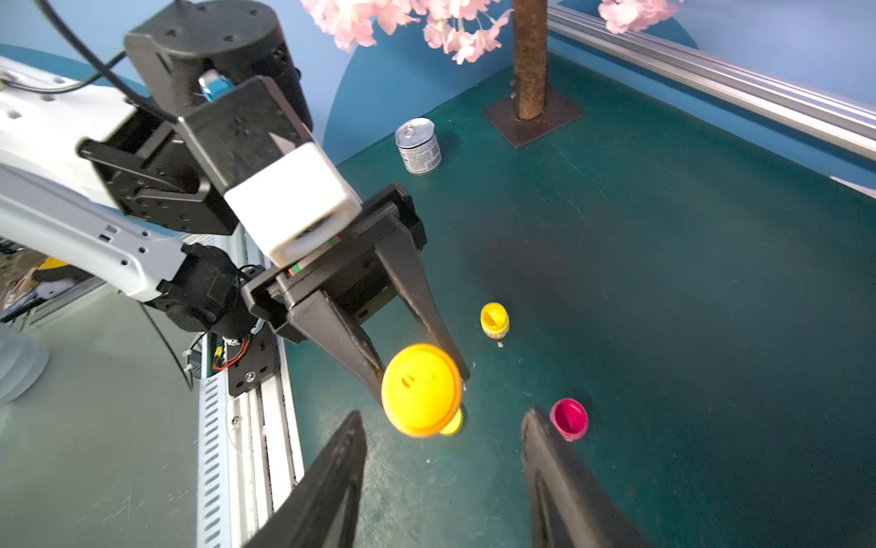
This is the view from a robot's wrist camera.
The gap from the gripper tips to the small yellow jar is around 280 mm.
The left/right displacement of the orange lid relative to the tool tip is 8 mm to the left.
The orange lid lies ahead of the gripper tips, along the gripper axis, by 27 mm.
